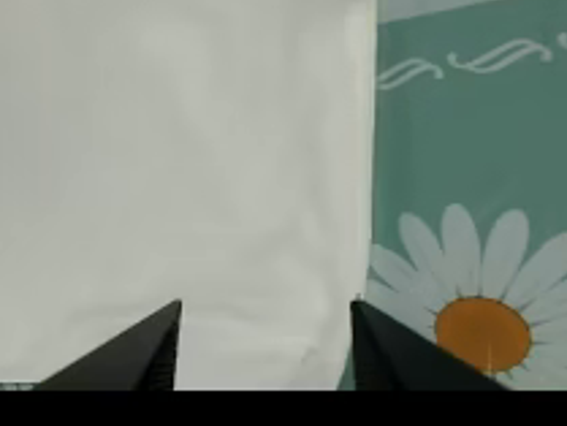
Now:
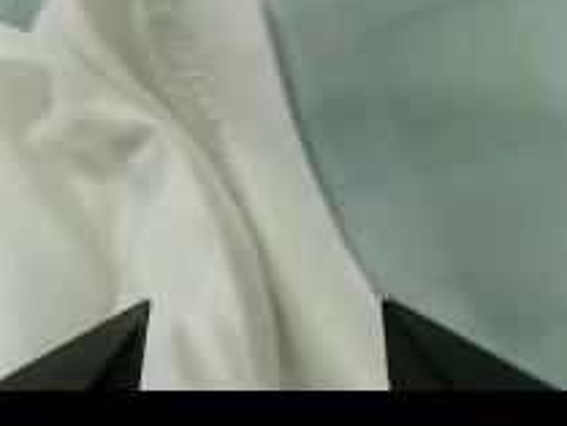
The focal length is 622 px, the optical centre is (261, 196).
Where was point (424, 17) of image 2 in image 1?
out of view
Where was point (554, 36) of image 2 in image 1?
out of view
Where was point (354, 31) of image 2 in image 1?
out of view
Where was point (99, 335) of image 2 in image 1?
on the gripper
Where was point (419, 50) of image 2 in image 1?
out of view
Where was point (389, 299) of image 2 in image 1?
on the gripper
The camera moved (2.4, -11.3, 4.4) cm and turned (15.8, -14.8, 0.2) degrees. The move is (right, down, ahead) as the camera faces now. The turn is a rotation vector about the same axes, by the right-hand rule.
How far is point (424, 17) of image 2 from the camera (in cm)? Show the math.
Match in image 1: out of view, so can't triangulate
Estimated depth ≈ 16.0 cm
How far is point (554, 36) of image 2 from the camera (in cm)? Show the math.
Match in image 1: out of view, so can't triangulate
Estimated depth ≈ 14.4 cm
